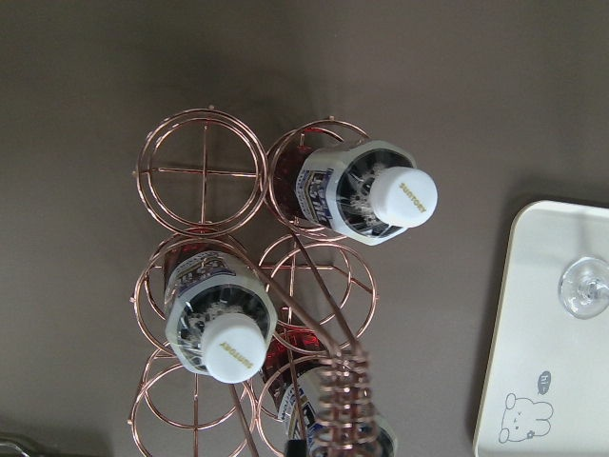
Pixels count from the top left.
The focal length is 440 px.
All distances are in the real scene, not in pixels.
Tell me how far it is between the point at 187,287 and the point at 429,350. Going straight from the point at 187,287 to the point at 429,350 covers 12.0 inches.
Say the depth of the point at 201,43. The range from the camera to the point at 201,43 is 15.7 inches.
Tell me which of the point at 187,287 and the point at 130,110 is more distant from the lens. Out of the point at 187,287 and the point at 130,110, the one further from the camera is the point at 130,110.
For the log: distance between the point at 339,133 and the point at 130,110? The point at 339,133 and the point at 130,110 sit about 7.6 inches from each other.
